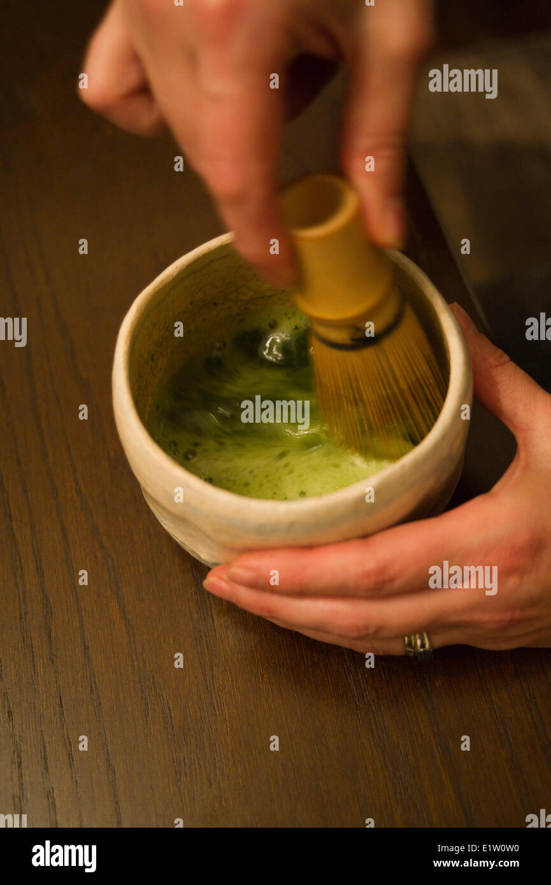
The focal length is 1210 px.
What depth does the camera see the ceramic tea bowl located at [256, 521] at? Give it in inches. 14.7 in
Say the depth of pixel [399, 352]. Give it in inches. 15.8 in
What's the difference between how far pixel [74, 376] is and how far pixel [18, 750] is from the camera? Give it in inches. 3.4 in
Give me the range from the camera to the black thread on whisk located at [365, 338]. Give it in inches. 15.5 in
